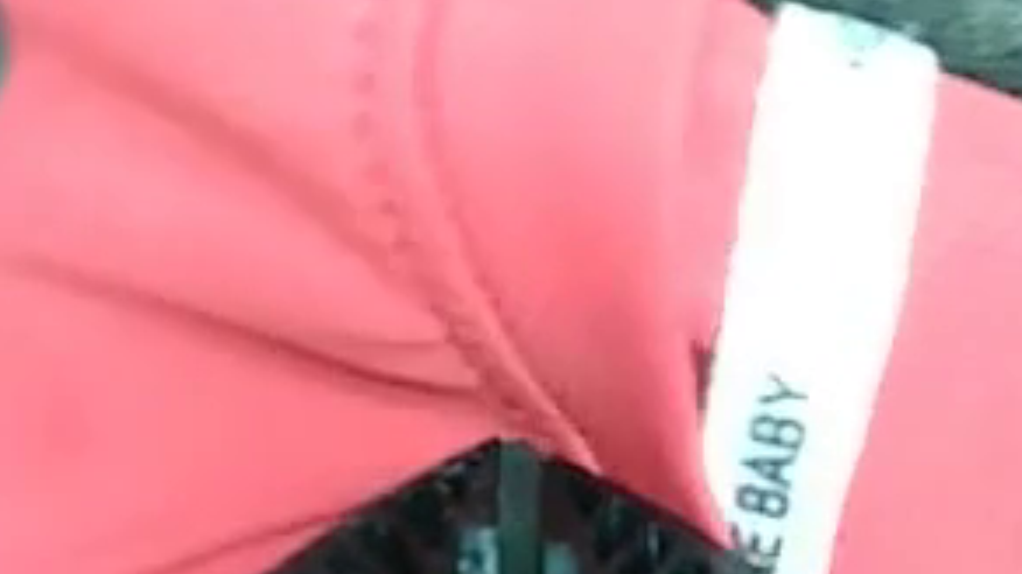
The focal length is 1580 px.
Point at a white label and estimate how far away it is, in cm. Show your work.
Position in the image: (796, 292)
Edges: (725, 291), (897, 321)
Span in the image = √((897 - 725)² + (321 - 291)²) = 175 px
Physical span ≈ 1.4 cm
Distance from the camera = focal length × physical span / span in the image = 1580 × 1.4 / 175 = 12.6 cm
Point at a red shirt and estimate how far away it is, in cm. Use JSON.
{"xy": [19, 344], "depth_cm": 12.9}
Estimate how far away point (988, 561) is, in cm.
13.3
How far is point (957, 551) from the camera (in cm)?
13.3
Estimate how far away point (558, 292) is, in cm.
12.5
